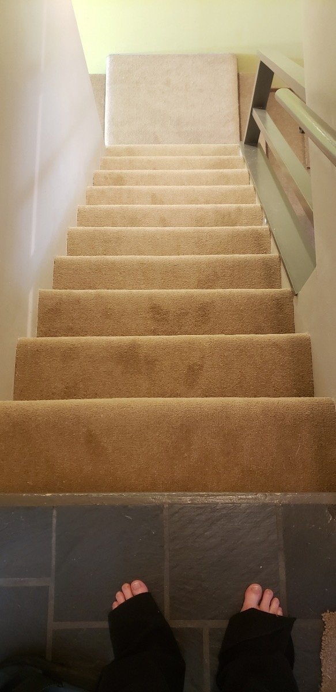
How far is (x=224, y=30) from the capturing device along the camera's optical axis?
13.9 ft

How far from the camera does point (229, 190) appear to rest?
260 centimetres

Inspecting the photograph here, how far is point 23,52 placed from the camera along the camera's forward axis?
165cm

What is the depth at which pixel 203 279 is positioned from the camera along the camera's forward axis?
1871 millimetres

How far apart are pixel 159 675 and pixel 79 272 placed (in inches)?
55.0

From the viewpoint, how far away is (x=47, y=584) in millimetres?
979

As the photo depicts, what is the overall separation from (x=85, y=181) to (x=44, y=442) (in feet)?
6.39

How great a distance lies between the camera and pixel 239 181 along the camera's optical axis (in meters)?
2.80

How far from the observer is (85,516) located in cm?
101

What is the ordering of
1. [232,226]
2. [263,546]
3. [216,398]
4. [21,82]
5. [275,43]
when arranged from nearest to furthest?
[263,546], [216,398], [21,82], [232,226], [275,43]

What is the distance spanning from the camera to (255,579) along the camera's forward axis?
99cm

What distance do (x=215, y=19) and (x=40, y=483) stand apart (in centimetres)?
456

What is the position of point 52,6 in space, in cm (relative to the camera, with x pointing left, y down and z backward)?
(49, -145, -201)

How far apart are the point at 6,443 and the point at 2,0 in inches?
52.9

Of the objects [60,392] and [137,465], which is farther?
[60,392]

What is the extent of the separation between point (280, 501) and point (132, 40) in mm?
4517

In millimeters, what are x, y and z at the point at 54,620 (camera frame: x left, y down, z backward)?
(232, 560, -964)

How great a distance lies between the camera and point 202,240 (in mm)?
2121

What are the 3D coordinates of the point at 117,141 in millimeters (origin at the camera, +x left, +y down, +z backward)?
(433, -1746, -4031)

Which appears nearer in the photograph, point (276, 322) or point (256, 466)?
point (256, 466)

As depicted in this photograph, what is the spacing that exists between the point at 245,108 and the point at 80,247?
277cm

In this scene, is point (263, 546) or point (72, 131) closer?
point (263, 546)

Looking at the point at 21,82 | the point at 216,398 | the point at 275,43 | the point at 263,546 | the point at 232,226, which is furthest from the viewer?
the point at 275,43
